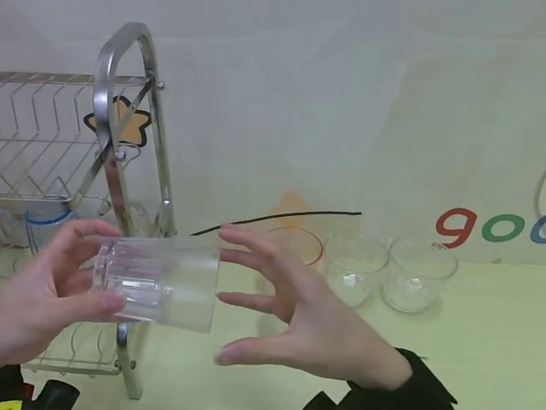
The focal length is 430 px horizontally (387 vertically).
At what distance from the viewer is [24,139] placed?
45.3 centimetres

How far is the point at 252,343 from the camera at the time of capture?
305 millimetres

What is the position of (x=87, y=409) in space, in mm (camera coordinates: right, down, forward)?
(-210, 258, 472)

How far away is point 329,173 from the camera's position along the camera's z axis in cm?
60.1

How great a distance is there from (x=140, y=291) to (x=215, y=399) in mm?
241

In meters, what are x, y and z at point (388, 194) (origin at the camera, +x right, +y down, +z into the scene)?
(0.160, -0.017, 0.634)

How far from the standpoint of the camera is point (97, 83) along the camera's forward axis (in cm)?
31.4

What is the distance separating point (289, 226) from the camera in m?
0.65

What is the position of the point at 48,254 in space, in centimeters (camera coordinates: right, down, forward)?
(-16.8, 4.2, 30.7)

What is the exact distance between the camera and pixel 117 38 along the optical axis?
32.8cm

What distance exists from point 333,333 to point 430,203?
0.39m

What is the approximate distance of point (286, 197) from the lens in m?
0.62

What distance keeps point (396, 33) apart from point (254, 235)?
321 mm

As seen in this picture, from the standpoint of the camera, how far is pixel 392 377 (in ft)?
1.07

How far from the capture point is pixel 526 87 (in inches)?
21.43

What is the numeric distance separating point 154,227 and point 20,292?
11.23 inches
